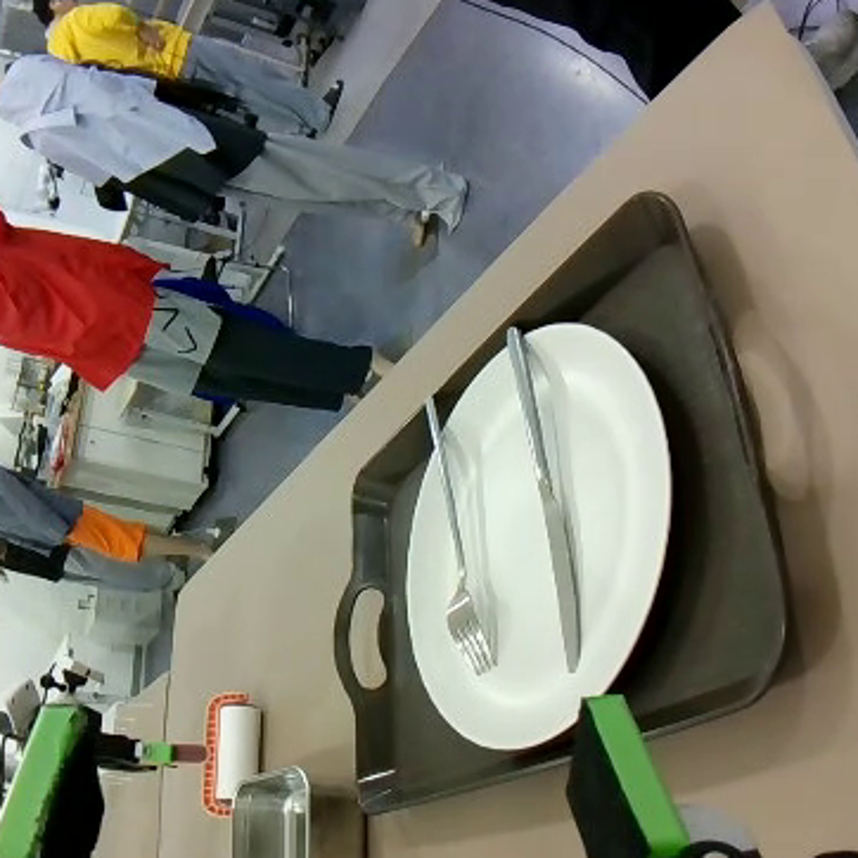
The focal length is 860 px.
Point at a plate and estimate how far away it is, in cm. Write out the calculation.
Location: (598, 408)
Endpoints: (493, 748), (583, 326)
Span in pixels = √((583 - 493)² + (748 - 326)²) = 431 px
Real span ≈ 25.5 cm
Distance from the camera = focal length × real span / span in pixels = 860 × 25.5 / 431 = 50.9 cm
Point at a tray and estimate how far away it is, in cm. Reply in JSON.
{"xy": [709, 652], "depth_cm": 37.8}
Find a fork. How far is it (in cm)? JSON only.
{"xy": [468, 629], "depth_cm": 54.3}
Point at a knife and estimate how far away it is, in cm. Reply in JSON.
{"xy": [562, 553], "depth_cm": 47.5}
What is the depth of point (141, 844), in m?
2.086
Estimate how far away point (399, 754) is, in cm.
62.3
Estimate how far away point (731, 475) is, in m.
0.388
